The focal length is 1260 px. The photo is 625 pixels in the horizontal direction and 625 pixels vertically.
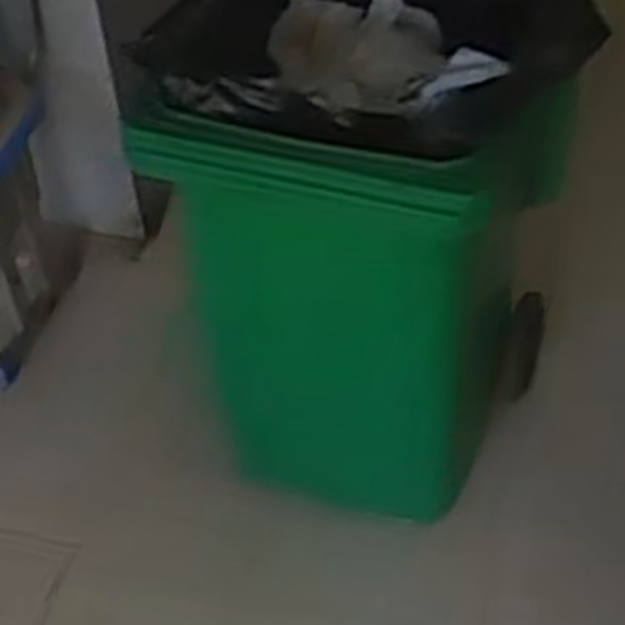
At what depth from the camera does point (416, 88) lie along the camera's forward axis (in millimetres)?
1581

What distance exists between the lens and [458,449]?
1.90m

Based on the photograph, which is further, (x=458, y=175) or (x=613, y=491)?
(x=613, y=491)

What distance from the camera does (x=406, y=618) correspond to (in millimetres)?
1767

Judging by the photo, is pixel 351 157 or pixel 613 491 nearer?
pixel 351 157

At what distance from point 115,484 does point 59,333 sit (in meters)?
0.30

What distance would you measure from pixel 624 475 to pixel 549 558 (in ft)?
0.75

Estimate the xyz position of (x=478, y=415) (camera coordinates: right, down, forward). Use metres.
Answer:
(0.254, 0.157, 1.939)

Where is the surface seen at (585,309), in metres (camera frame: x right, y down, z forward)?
(0.465, -0.005, 2.162)

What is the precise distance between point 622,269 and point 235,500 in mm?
848

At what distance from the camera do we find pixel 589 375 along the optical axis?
6.923 ft

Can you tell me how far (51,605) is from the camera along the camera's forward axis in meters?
1.78

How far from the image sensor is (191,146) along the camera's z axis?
1.43 meters

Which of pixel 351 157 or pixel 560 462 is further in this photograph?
pixel 560 462

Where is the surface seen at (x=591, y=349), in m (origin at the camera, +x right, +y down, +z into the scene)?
(0.470, 0.063, 2.142)

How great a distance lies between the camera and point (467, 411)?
1910mm

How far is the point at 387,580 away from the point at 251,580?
0.20m

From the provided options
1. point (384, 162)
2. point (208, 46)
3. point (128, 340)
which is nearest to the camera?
point (384, 162)

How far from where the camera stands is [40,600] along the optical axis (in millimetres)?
1787

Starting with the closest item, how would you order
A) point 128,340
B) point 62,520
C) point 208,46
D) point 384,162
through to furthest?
1. point 384,162
2. point 208,46
3. point 62,520
4. point 128,340

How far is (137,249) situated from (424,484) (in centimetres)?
80.9

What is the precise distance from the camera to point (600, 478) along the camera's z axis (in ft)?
6.55

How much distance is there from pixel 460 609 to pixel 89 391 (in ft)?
2.41
